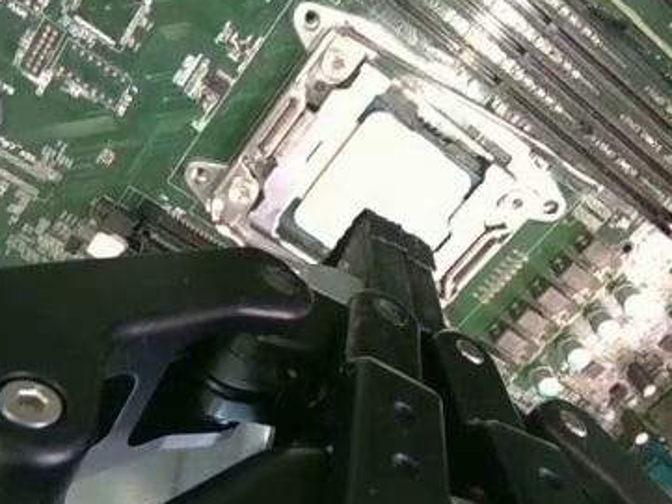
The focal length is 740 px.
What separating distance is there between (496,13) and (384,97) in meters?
0.038

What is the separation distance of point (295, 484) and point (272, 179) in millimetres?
149

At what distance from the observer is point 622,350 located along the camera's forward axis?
26.4cm

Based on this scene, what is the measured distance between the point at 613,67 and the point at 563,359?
4.05 inches

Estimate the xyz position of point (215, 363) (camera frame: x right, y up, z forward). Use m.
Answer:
(-0.017, -0.016, 0.105)

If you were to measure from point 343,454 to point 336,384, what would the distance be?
0.019 metres

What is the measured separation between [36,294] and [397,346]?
0.054 meters

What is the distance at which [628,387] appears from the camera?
272 millimetres

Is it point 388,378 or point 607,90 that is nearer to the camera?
point 388,378

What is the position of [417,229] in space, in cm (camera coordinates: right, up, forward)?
(2.6, 0.7, 23.1)

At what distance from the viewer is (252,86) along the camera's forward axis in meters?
0.217

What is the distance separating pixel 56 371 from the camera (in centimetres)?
7.5

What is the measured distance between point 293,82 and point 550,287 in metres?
0.108

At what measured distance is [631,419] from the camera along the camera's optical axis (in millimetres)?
274

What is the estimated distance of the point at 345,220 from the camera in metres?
0.228

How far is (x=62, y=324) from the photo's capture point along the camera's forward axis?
0.082m

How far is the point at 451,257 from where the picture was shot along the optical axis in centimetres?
23.8

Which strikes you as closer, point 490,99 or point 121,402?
point 121,402

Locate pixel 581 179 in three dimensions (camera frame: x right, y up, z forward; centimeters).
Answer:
(7.7, 2.3, 23.4)

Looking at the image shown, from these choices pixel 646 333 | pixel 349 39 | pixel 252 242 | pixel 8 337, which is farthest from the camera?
pixel 646 333

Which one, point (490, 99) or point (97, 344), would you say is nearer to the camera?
point (97, 344)

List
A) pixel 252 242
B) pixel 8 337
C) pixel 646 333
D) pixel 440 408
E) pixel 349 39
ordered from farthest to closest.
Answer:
1. pixel 646 333
2. pixel 252 242
3. pixel 349 39
4. pixel 440 408
5. pixel 8 337

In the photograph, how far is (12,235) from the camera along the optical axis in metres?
0.233
